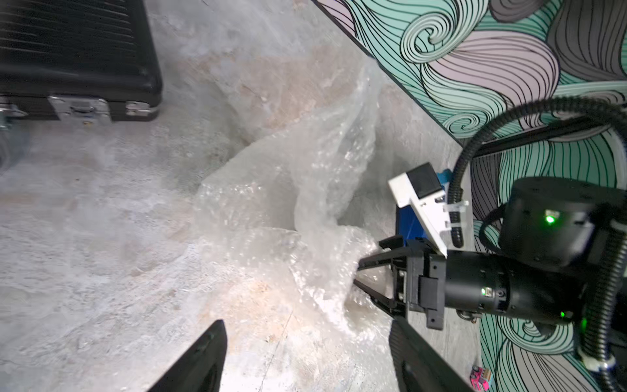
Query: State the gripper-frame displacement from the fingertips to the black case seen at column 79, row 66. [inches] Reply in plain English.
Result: The move that takes the tool tip to the black case, in its own frame, is 5.9 inches to the left, 3.8 inches up and 4.1 inches forward.
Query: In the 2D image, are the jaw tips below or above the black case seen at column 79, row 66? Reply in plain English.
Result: The jaw tips appear below the black case seen at column 79, row 66 in the 2D image.
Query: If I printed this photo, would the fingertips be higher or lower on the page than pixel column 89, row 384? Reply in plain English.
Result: The fingertips are higher in the photo.
